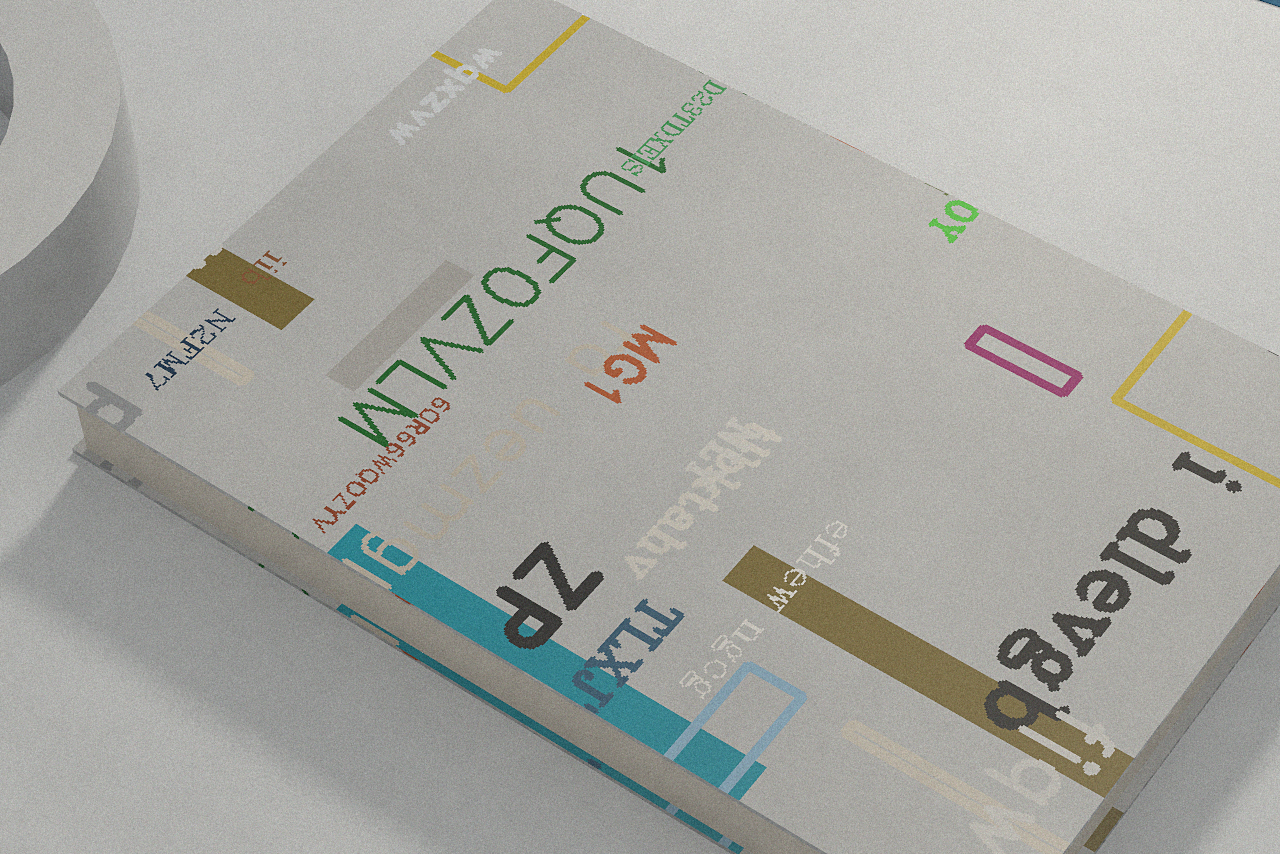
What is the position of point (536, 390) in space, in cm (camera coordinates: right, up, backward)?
(-1.7, 0.6, -50.3)

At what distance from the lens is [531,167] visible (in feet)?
1.758

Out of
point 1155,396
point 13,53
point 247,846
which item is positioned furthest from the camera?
point 13,53

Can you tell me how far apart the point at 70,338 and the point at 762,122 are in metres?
0.127

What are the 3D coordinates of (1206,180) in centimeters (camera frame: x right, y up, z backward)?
(10.2, 4.4, -55.3)

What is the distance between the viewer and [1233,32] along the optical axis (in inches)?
22.76

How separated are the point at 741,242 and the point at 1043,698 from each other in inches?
4.12

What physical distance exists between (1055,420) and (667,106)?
0.317 feet

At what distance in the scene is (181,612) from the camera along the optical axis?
49.5 cm

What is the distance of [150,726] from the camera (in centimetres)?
48.1

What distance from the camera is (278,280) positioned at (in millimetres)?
520

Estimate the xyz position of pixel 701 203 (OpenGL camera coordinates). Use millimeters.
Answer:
(11, 39, -530)

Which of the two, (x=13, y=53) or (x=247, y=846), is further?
(x=13, y=53)

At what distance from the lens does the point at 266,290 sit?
518 millimetres

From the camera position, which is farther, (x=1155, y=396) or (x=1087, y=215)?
(x=1087, y=215)

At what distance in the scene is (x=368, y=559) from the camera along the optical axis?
48.1 centimetres

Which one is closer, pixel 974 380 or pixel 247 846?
pixel 247 846

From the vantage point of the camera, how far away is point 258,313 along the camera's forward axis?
1.689 ft

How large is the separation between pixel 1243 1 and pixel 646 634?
0.196m

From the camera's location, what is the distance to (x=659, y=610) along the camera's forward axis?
0.474m

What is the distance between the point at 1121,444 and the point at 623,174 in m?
0.102

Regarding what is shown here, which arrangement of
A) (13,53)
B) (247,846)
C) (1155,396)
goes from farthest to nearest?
1. (13,53)
2. (1155,396)
3. (247,846)

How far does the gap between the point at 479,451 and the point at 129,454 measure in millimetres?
60
